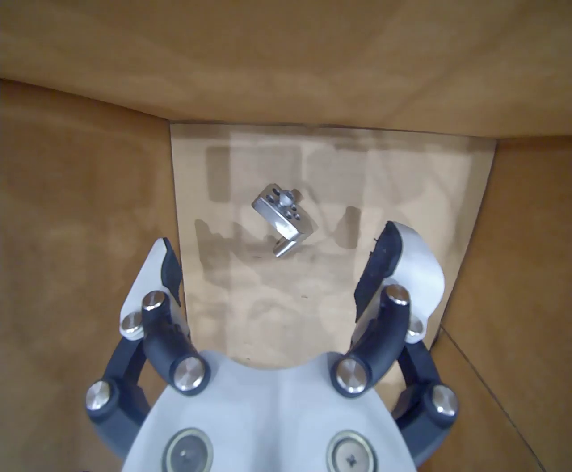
| range the small silver metal bracket at (284, 216) to the surface at (136, 418) | 100 millimeters. |
| the small silver metal bracket at (284, 216) camera depth | 123 millimeters. |
| sensor-to-surface at (267, 222) distance | 158 millimeters. |
| which nearer the surface at (399, 174) or the surface at (136, 418) | The surface at (136, 418). |
| the surface at (267, 222) to the surface at (399, 174) dist | 95 millimeters. |
| direct distance the surface at (293, 349)–the surface at (75, 170) | 199 millimeters. |
| sensor-to-surface at (293, 349) distance | 192 millimeters. |
